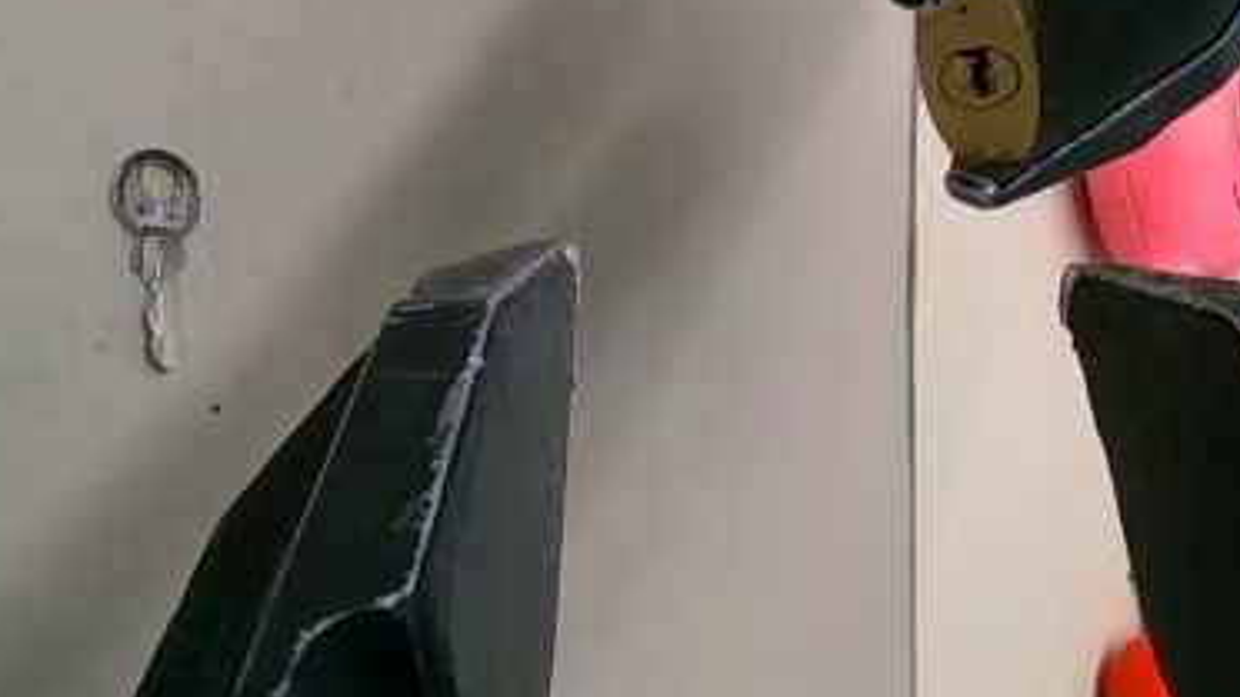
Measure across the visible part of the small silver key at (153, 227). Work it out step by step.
Real span ≈ 2.4 cm
Opposite edges: (153, 151), (153, 368)
Span in the image = 368 − 151 = 217 px
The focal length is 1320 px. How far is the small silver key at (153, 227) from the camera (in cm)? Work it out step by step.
Depth = focal length × real span ÷ span in the image = 1320 × 2.4 ÷ 217 = 14.6 cm
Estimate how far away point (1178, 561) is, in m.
0.09
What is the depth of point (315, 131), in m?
0.17
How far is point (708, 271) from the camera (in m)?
0.24
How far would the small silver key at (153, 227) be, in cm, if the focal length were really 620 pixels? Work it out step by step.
Depth = focal length × real span ÷ span in the image = 620 × 2.4 ÷ 217 = 6.9 cm
